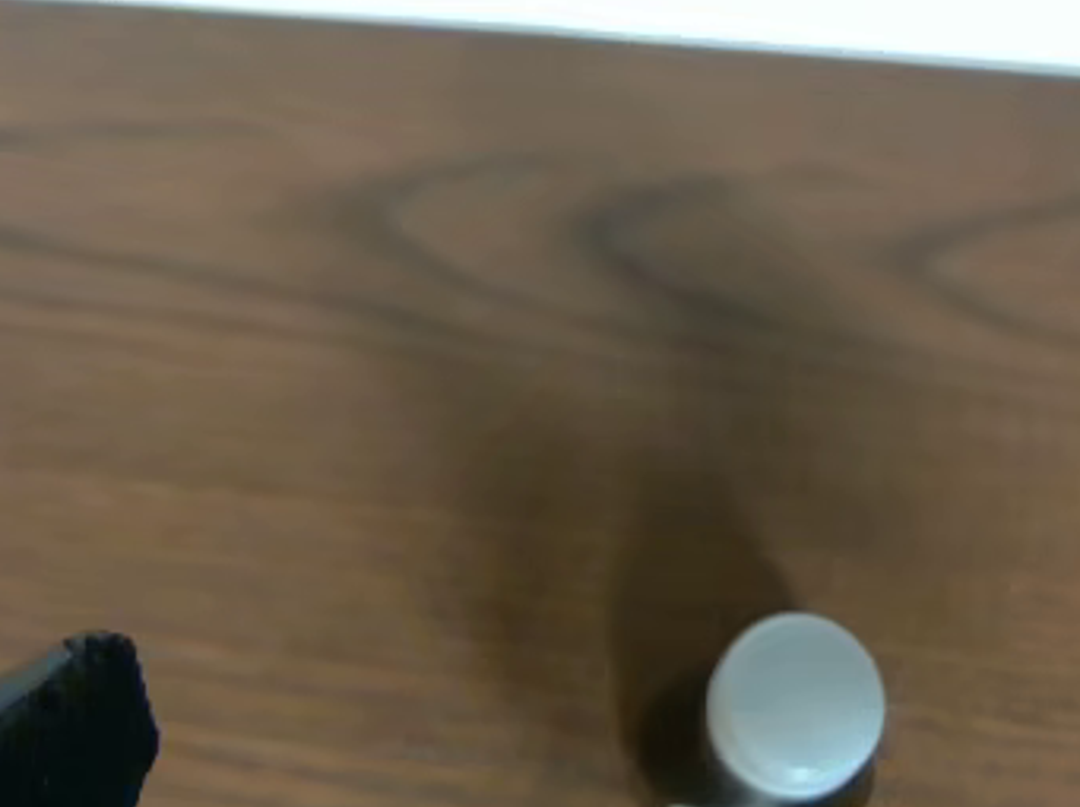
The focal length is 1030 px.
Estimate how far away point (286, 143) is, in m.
0.39
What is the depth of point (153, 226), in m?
0.36
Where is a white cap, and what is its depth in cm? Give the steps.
Position in the image: (799, 694)
Opposite edges: (794, 615), (794, 799)
Size in pixels = 799 - 615 = 184 px
Real size ≈ 3.1 cm
Distance from the camera = focal length · real size / size in pixels = 1030 · 3.1 / 184 = 17.4 cm
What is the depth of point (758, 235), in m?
0.38
